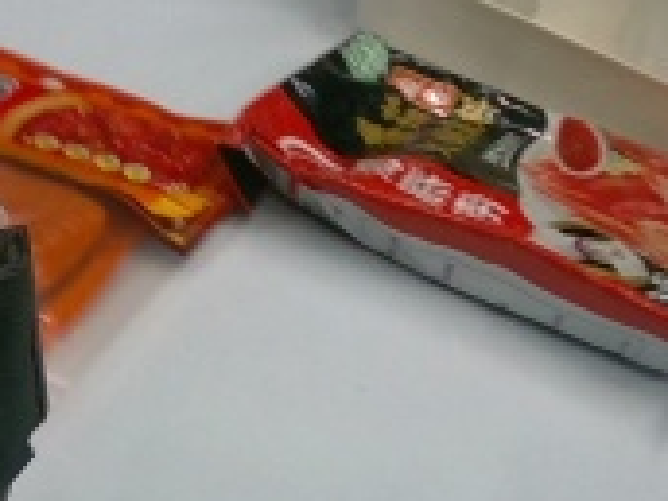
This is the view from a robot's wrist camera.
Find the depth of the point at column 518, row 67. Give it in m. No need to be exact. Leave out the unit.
0.41

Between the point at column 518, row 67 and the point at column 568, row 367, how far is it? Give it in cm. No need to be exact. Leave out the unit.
18

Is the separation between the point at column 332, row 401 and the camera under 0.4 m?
yes

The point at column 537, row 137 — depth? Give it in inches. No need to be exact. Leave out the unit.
14

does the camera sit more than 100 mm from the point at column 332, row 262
yes

